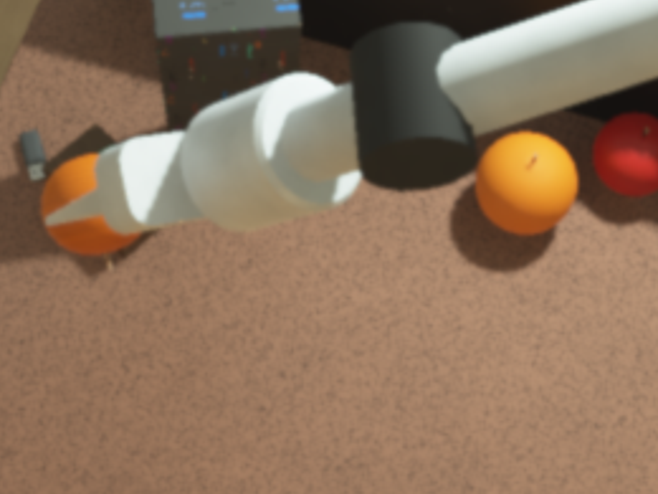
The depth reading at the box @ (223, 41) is 0.904 meters.
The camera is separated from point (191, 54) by 0.913 meters.
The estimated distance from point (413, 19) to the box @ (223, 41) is 0.185 meters.
